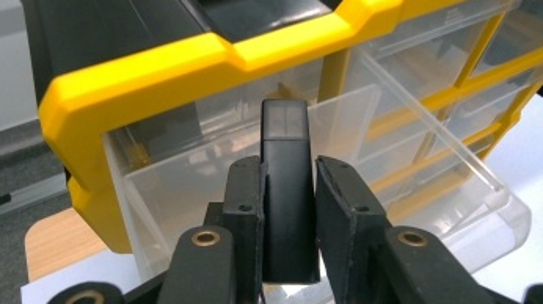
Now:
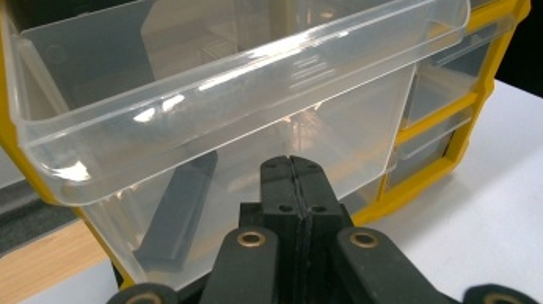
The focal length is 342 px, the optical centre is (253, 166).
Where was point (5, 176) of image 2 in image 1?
[19, 114]
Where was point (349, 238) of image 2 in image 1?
on the gripper
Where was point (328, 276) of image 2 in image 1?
on the gripper
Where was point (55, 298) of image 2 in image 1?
[88, 270]
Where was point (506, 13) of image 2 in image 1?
out of view
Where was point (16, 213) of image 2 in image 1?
[30, 152]
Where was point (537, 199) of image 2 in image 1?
[536, 222]
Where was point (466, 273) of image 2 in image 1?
hidden
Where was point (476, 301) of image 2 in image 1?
on the gripper
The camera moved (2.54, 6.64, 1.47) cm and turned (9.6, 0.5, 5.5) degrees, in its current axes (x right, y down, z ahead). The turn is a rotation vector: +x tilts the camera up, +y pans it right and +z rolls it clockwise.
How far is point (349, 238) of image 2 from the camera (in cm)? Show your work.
Match in image 1: it moves with the camera, so can't triangulate
Depth by eye ~ 7.4 cm
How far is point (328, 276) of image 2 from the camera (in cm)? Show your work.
Match in image 1: it moves with the camera, so can't triangulate
Depth by eye ~ 8.2 cm
